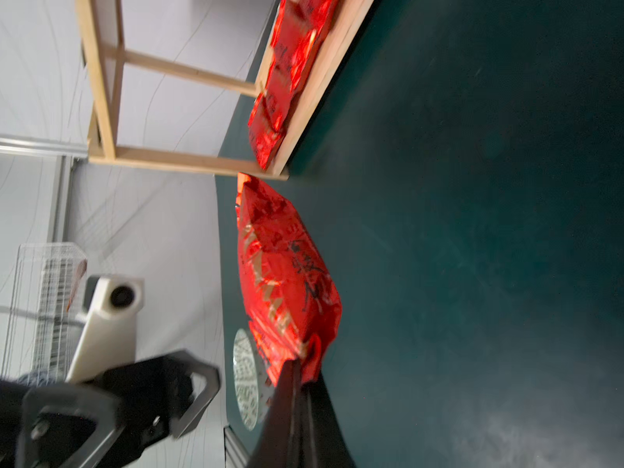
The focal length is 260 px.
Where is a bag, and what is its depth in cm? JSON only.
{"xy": [290, 295], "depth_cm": 9.1}
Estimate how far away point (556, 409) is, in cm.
12.3
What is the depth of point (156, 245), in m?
0.757
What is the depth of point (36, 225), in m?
0.662
